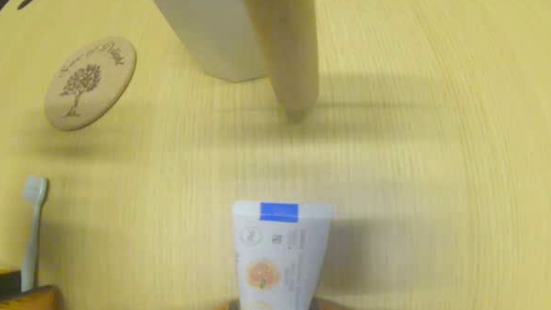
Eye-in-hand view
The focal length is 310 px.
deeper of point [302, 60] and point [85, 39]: point [85, 39]
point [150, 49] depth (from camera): 19.7 centimeters
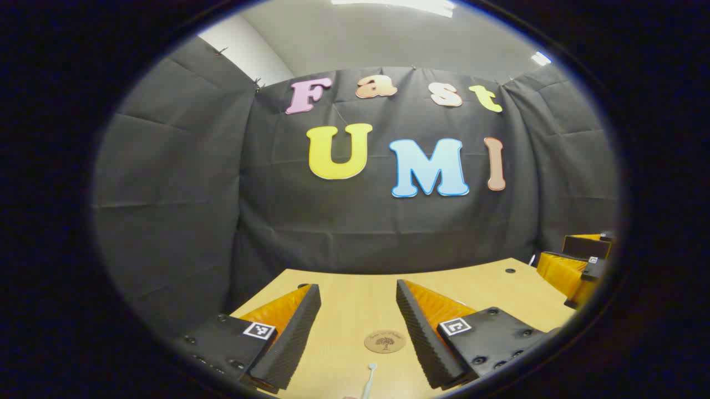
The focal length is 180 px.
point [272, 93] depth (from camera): 102.4 centimeters
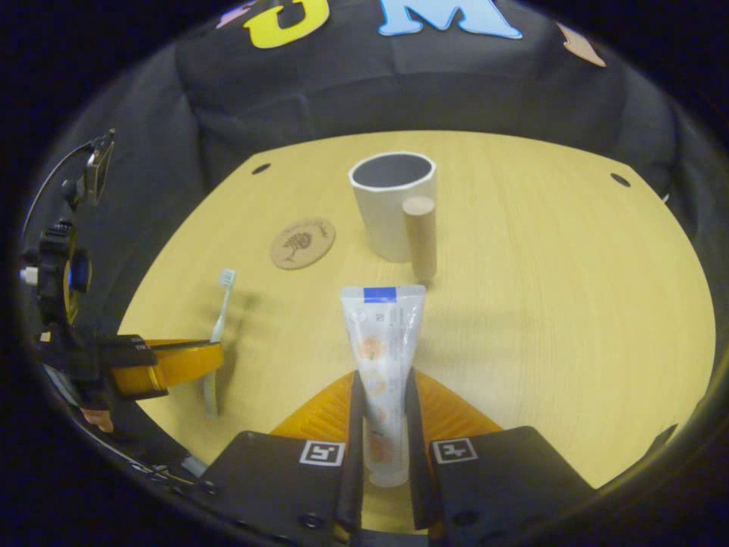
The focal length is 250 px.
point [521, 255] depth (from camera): 21.3 centimeters
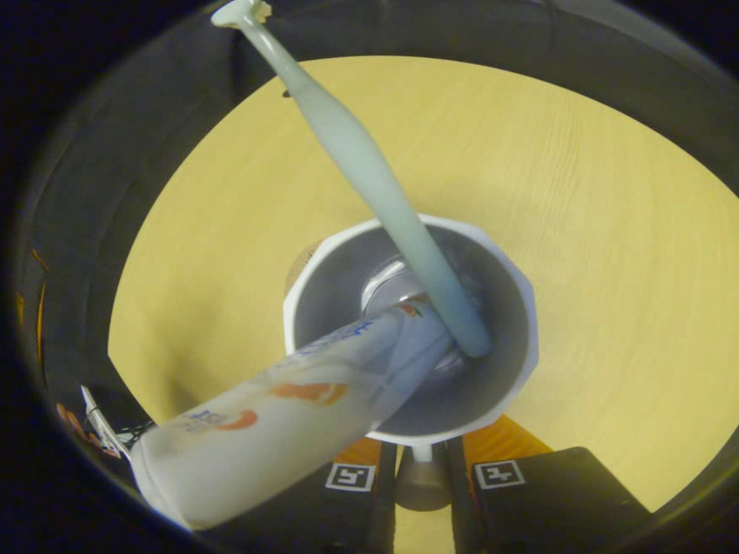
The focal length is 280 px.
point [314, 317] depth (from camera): 9.9 centimeters
